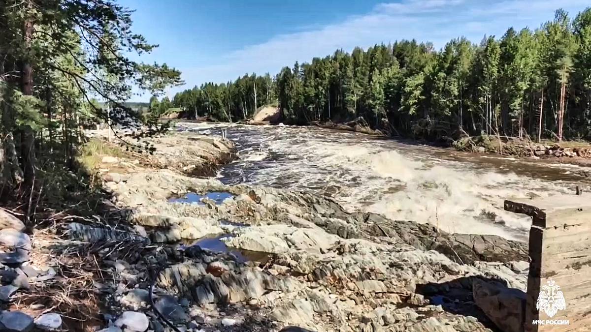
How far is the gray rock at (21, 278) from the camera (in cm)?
452.7
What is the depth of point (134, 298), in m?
5.223
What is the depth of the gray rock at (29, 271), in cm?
492.2
